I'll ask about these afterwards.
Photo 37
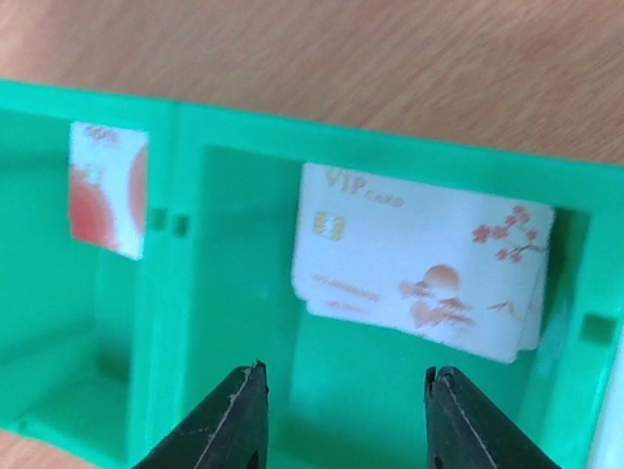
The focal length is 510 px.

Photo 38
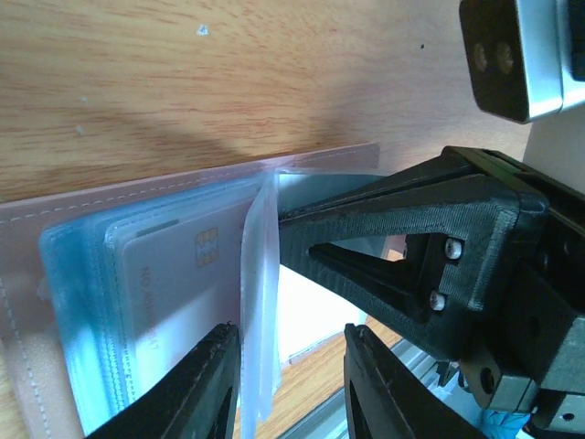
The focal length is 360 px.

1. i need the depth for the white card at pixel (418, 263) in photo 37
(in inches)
7.1 inches
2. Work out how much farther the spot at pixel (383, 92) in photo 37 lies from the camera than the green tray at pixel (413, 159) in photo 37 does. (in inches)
3.1 inches
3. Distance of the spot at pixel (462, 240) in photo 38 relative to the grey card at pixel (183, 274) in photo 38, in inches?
3.4 inches
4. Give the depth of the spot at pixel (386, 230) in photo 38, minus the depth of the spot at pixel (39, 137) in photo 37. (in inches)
-4.2 inches
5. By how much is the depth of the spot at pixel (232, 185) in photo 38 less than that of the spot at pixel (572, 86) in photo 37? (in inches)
1.9 inches
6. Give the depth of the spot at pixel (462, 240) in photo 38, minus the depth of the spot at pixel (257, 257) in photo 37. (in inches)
-2.7 inches
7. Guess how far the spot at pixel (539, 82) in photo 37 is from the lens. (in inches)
6.8 inches
